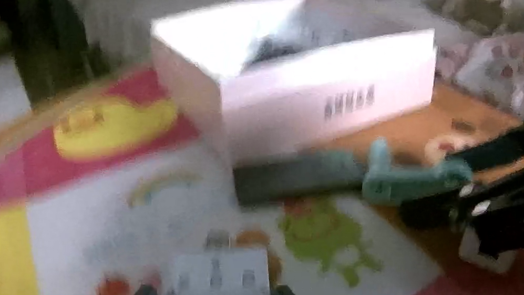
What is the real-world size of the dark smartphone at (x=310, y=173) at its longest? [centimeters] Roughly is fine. Around 9 centimeters, longest side.
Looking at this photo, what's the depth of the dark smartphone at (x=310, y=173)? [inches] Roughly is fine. 10 inches from the camera.
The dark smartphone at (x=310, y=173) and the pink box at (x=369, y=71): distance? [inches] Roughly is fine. 4 inches or so.
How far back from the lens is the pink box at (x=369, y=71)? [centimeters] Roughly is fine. 26 centimeters or so.
